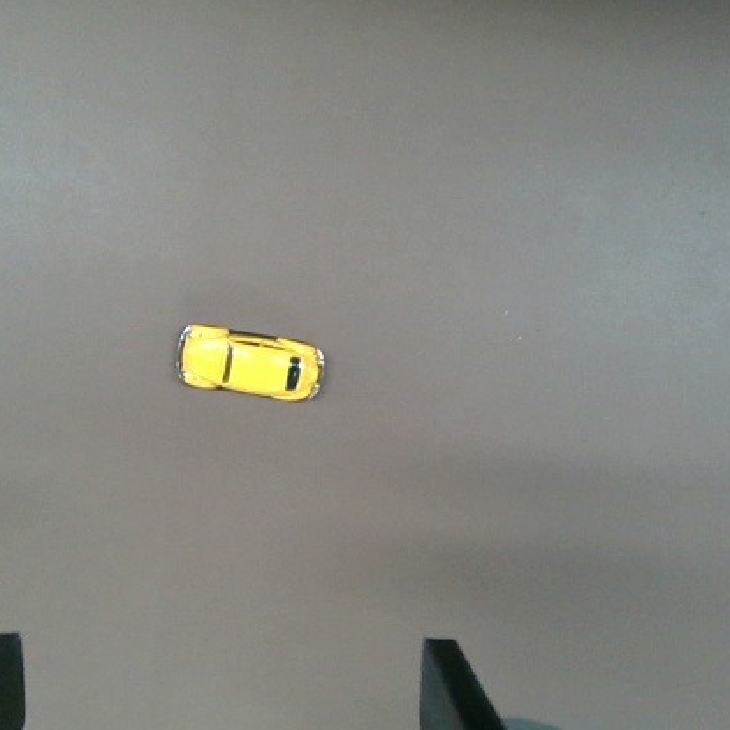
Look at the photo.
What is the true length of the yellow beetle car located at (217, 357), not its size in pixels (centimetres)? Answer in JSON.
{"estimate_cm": 11.1}
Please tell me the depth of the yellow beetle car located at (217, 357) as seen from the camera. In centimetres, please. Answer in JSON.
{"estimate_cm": 50.9}
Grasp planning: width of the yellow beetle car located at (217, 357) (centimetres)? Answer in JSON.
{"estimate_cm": 4.6}
